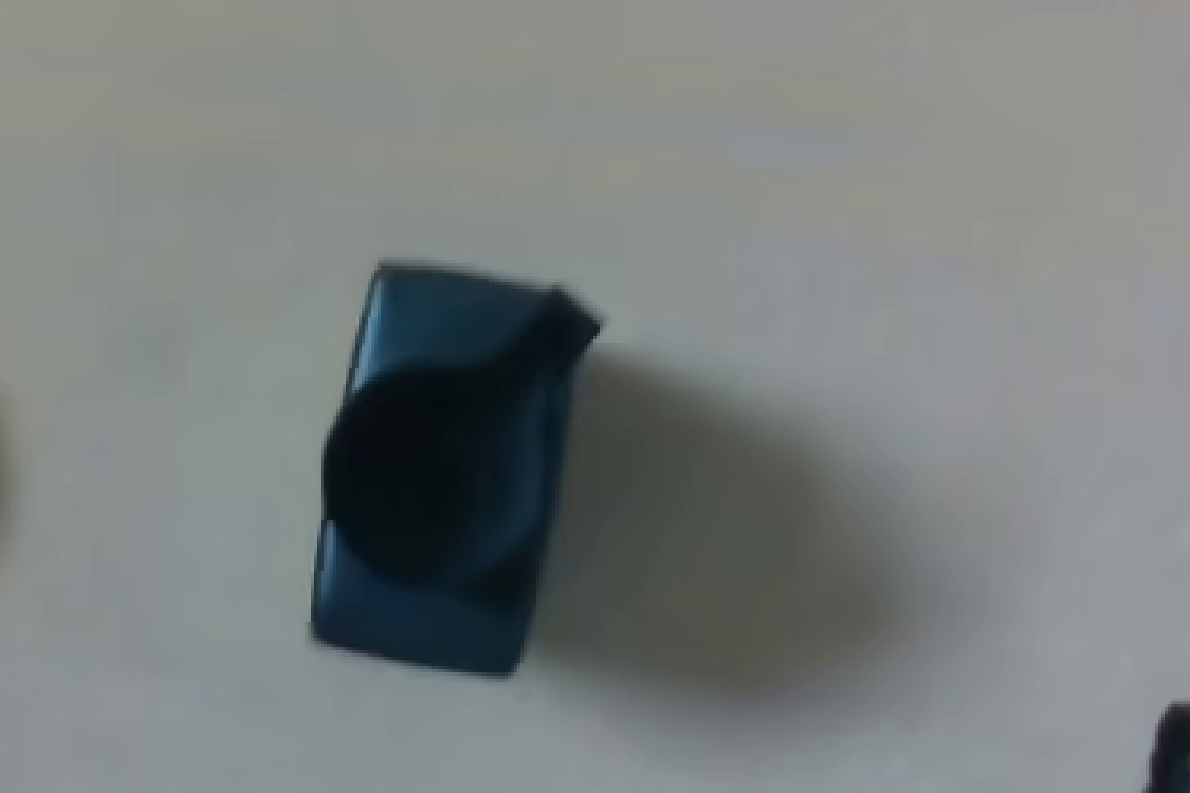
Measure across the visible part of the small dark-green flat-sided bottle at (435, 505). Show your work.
Physical size ≈ 6.2 cm
Opposite edges: (400, 661), (487, 277)
Size in the image = √((487 − 400)² + (661 − 277)²) = 394 px
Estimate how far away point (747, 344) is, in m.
0.40
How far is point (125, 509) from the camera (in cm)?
40.5
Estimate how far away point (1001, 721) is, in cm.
38.9
